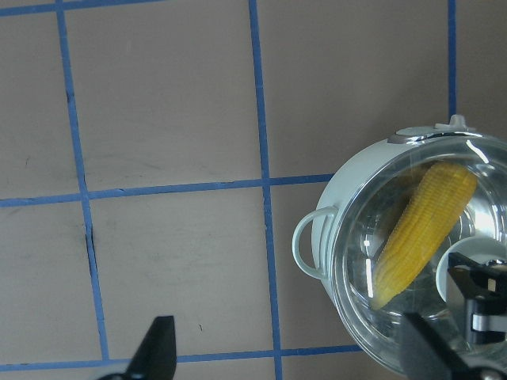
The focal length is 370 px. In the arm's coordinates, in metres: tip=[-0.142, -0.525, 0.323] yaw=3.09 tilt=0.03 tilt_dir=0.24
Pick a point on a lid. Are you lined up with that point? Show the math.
Lid: at (365, 320)
Going straight down, the gripper lands at: (272, 207)
Gap right in the picture ≈ 0.091 m
Gap up in the picture ≈ -0.096 m
Picture right, in the arm's axes = (cos(yaw), sin(yaw)) = (cos(3.09), sin(3.09)) = (-0.999, 0.052)
Picture up, in the arm's axes = (-sin(yaw), cos(yaw)) = (-0.052, -0.999)
Move = gap right · picture right + gap up · picture up = 0.091 · (-0.999, 0.052) + (-0.096) · (-0.052, -0.999) = (-0.086, 0.101) m
Target = tip + move = (-0.142, -0.525) + (-0.086, 0.101) = (-0.228, -0.424) m
Length of the move = √((-0.086)² + 0.101²) = 0.133 m
Lined up (within 0.02 m)? 0.133 ≥ 0.02, so no
